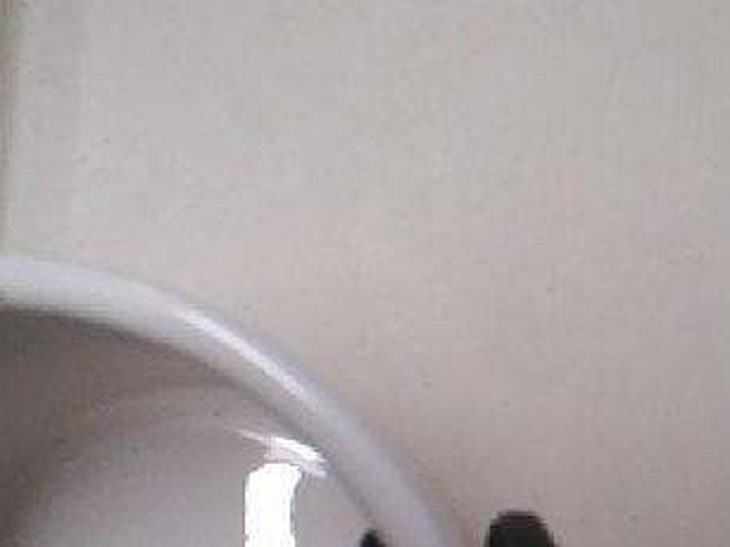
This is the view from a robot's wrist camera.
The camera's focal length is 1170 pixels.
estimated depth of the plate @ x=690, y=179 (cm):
21
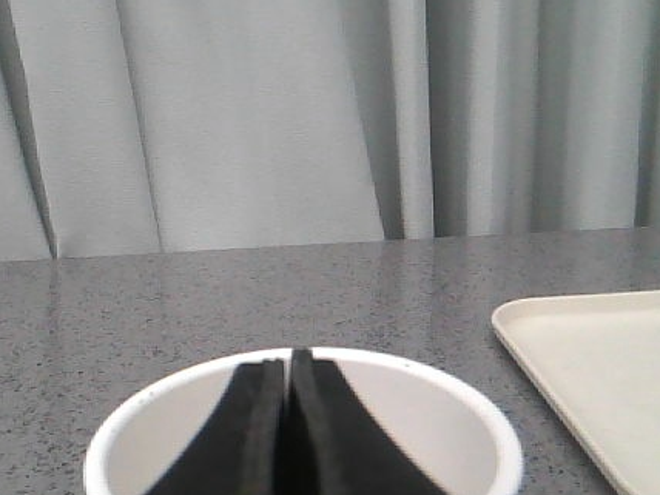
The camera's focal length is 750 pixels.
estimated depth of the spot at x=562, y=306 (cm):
46
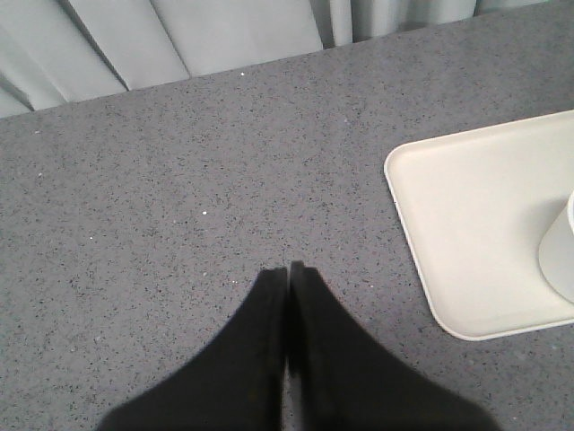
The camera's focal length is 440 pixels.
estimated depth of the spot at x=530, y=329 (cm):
38
